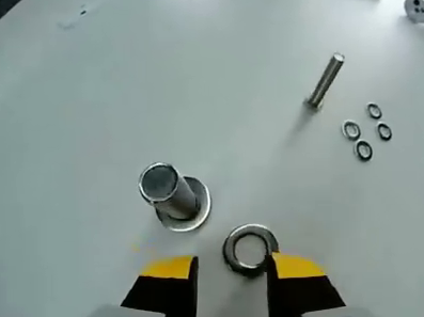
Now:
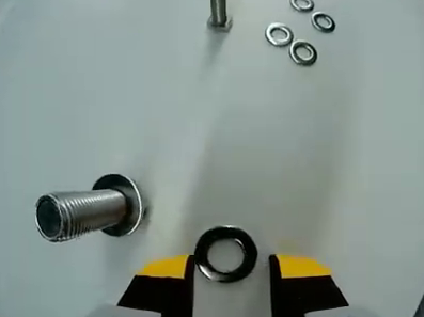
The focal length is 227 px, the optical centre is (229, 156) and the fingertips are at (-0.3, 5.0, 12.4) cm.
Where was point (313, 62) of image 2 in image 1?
[367, 159]
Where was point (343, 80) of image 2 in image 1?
[383, 180]
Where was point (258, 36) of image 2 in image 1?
[336, 125]
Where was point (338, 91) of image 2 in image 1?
[377, 186]
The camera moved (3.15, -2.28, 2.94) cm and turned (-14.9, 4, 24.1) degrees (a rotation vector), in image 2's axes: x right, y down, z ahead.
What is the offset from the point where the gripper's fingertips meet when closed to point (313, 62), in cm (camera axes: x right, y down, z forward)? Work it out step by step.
Same point in image 1: (367, 159)
Lens distortion: too large to triangulate
Depth ≈ 13.1 cm
Right of the camera ≈ 5.5 cm
Down from the camera ≈ -6.1 cm
Offset = (right, down, depth) − fingertips = (5.5, -6.1, 13.1) − (-0.3, 5.0, 12.4) = (5.8, -11.1, 0.7) cm
Would closing now pinch that exact spot? no
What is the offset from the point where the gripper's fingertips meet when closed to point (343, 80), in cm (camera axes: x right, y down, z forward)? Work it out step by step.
Same point in image 1: (383, 180)
Lens distortion: too large to triangulate
Depth ≈ 13.0 cm
Right of the camera ≈ 7.5 cm
Down from the camera ≈ -5.0 cm
Offset = (right, down, depth) − fingertips = (7.5, -5.0, 13.0) − (-0.3, 5.0, 12.4) = (7.8, -10.0, 0.6) cm
Would closing now pinch that exact spot? no
